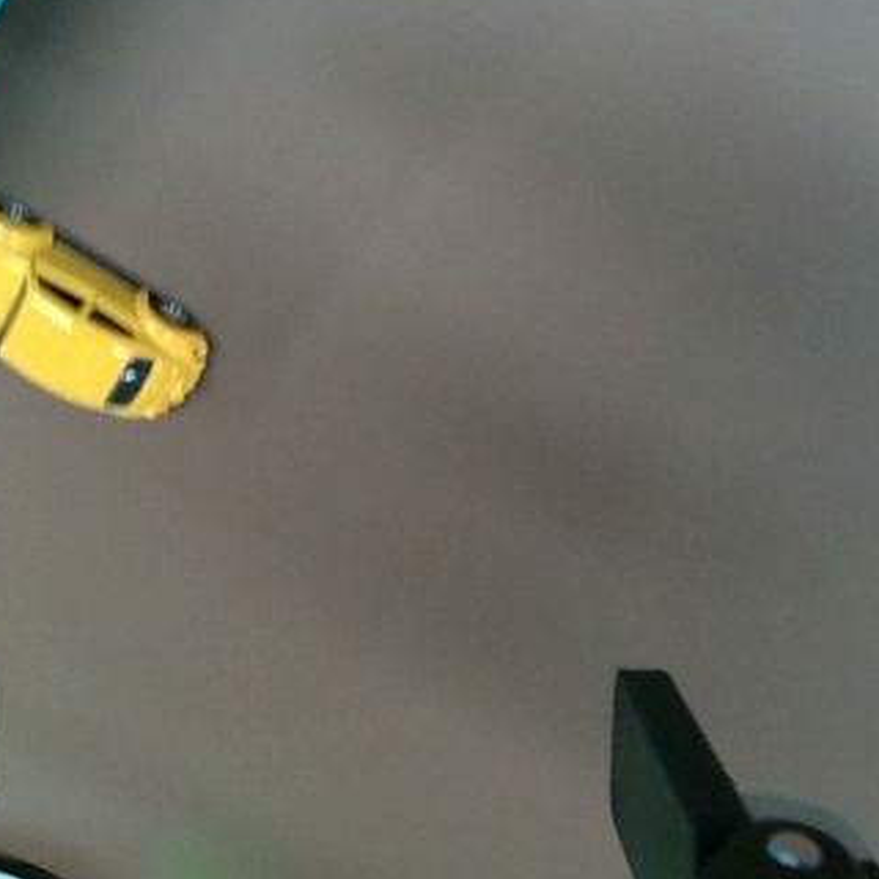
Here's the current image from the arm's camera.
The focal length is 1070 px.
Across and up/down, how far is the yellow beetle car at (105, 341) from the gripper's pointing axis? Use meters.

left by 0.085 m / up by 0.036 m

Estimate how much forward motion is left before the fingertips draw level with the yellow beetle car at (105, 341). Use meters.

0.226 m

